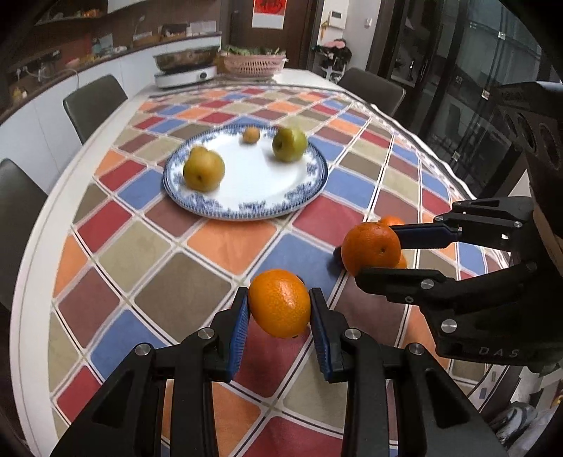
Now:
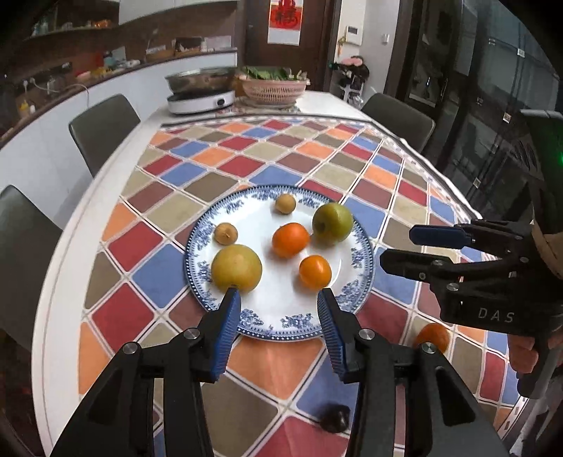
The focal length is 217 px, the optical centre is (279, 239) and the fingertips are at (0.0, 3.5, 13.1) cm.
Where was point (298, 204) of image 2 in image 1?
[263, 136]
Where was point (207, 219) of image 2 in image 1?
[184, 148]
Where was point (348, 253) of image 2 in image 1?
[303, 165]
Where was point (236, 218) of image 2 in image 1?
[209, 146]
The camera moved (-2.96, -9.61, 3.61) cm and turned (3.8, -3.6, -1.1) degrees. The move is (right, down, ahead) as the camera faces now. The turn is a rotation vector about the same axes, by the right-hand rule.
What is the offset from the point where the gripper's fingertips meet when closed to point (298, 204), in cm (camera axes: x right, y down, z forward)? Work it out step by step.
In image 1: (263, 136)
Lens distortion: too large to triangulate
Depth by eye ~ 30.2 cm
Right of the camera = (x - centre x) * depth / focal length = (298 - 279) * 30.2 / 217 = 2.6 cm
Down from the camera = (y - centre y) * depth / focal length = (204 - 239) * 30.2 / 217 = -4.9 cm
Offset = (right, down, depth) - fingertips = (2.6, -4.9, 30.2) - (0.0, 3.5, 13.1) = (2.6, -8.4, 17.1) cm
Would the fingertips close on that exact spot? no
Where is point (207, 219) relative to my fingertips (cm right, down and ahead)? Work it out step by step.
In image 1: (184, 148)
Lens distortion: too large to triangulate
Depth by eye ~ 26.5 cm
Right of the camera ~ -9.1 cm
Down from the camera ~ -2.5 cm
Offset = (right, down, depth) - fingertips = (-9.1, -2.5, 26.5) - (0.0, 3.5, 13.1) = (-9.1, -6.0, 13.4) cm
Would the fingertips close on that exact spot? no
